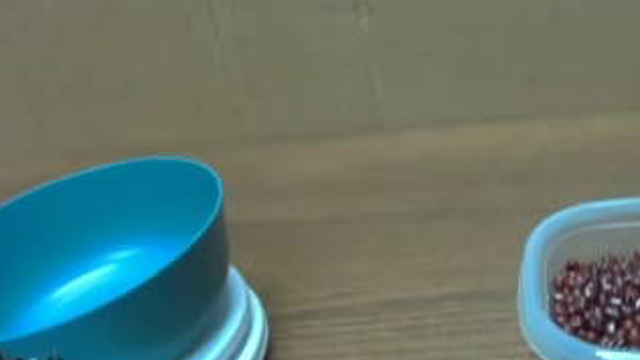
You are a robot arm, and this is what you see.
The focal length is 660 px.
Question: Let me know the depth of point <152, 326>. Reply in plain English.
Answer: The distance between the lens and point <152, 326> is 315 mm.

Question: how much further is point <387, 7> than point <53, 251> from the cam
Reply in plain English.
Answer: The difference in camera distance, point <387, 7> minus point <53, 251>, is 167 mm.

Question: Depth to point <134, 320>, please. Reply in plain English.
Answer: The distance between the camera and point <134, 320> comes out to 306 mm.

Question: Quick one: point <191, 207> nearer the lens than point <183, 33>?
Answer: yes

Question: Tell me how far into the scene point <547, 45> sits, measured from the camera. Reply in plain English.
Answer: The camera is separated from point <547, 45> by 568 mm.

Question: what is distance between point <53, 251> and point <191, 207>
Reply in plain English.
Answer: The distance from point <53, 251> to point <191, 207> is 93 mm.

